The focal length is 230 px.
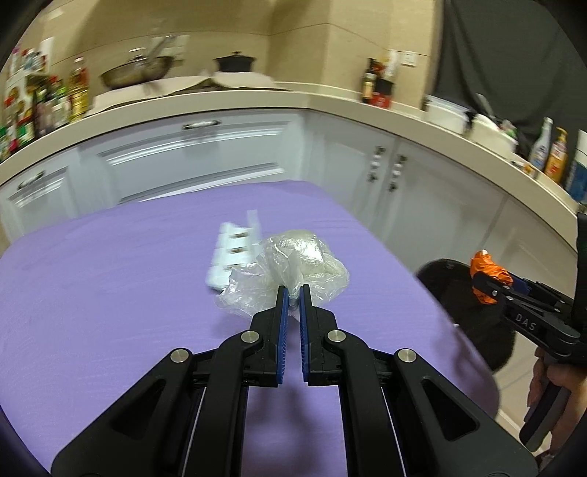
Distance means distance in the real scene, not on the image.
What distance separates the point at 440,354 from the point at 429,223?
47.2 centimetres

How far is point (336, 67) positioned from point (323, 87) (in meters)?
0.13

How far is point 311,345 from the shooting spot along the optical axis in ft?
0.25

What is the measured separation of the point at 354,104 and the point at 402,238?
0.44 meters

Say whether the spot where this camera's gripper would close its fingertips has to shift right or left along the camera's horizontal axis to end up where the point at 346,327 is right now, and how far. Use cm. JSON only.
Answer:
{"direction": "right", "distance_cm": 5.0}

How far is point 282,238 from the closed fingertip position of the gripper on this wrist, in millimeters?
38

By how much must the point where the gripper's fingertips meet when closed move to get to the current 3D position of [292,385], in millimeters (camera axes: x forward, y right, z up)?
(25, -2, -86)

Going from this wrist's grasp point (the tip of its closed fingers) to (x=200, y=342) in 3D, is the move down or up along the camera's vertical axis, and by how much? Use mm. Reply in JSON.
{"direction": "down", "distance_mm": 60}

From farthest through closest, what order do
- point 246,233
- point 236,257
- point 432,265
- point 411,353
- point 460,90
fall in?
point 460,90
point 432,265
point 246,233
point 236,257
point 411,353

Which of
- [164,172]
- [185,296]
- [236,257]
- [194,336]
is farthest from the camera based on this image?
[164,172]

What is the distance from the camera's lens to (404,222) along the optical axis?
0.63m

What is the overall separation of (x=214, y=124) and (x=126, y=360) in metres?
0.66

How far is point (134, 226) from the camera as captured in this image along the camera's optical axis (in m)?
0.29

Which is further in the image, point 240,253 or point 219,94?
point 219,94

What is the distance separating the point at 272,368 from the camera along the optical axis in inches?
2.61

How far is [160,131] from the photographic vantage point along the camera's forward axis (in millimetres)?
523

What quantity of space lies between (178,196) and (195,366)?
1.222 feet

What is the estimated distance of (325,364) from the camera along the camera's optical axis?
0.226 feet

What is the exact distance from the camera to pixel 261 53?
989 millimetres

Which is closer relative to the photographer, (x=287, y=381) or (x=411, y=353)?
(x=411, y=353)

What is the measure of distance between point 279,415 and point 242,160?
2.507 ft

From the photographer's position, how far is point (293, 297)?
123 millimetres

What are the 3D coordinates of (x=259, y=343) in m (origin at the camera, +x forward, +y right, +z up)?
(0.076, -0.013, -0.039)

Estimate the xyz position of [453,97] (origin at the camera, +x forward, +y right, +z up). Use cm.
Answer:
(75.6, 78.5, 69.3)

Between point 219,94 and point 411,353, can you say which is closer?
point 411,353

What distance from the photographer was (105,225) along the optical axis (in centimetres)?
28.2

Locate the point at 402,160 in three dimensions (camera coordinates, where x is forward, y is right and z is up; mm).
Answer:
(558, 300, 215)
